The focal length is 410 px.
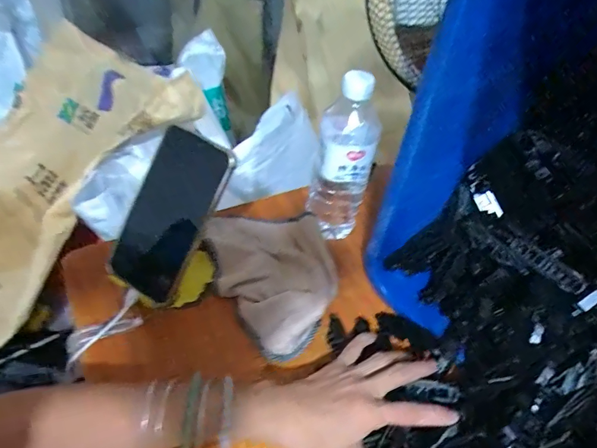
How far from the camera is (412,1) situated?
2.061 feet

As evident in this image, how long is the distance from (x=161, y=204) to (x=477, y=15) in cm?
33.4

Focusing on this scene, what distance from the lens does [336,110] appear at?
465 mm

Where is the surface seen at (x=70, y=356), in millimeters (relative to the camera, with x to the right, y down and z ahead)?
(-222, 129, 400)

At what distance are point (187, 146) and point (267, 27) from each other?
3.564 feet

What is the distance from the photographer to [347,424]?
32.5 centimetres

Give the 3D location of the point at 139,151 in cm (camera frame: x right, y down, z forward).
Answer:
(-28.9, -13.2, 74.9)

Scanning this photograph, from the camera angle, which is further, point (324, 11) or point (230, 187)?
point (324, 11)

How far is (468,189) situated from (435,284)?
4.68 inches

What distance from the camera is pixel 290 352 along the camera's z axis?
0.41m

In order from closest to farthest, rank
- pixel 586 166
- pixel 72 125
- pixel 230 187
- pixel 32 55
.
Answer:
1. pixel 586 166
2. pixel 230 187
3. pixel 72 125
4. pixel 32 55

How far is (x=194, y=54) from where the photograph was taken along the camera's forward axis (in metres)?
1.04

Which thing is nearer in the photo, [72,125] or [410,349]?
[410,349]

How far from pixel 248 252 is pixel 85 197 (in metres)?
0.25

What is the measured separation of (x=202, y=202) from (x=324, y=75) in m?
0.88

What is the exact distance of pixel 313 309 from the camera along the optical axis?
407 millimetres

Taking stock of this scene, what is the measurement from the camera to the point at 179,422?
12.96 inches

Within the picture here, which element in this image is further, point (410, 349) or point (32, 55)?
point (32, 55)

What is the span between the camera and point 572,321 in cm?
39.5

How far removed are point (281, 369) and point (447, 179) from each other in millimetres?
267

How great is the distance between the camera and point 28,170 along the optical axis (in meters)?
1.01

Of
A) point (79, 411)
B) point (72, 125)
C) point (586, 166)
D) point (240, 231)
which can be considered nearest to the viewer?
point (79, 411)

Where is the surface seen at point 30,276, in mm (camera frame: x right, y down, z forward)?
(-440, 86, 676)
